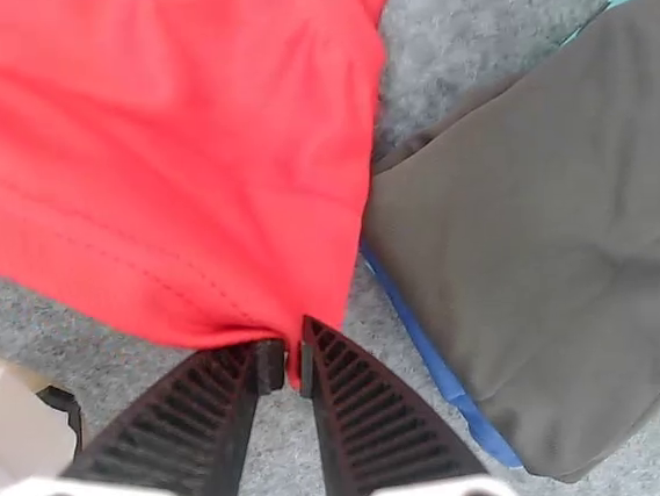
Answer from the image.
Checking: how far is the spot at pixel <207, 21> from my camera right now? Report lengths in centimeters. 17.0 cm
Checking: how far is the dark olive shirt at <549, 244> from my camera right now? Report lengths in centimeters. 20.4 cm
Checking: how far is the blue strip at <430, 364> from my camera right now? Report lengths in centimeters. 23.0 cm
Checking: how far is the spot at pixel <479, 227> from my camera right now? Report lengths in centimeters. 19.7 cm
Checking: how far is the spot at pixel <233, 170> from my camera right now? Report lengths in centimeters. 17.1 cm
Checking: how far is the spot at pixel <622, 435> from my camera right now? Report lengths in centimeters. 21.0 cm
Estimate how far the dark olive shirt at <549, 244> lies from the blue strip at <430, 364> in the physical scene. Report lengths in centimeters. 7.1 cm
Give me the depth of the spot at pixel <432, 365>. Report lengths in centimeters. 23.0 cm
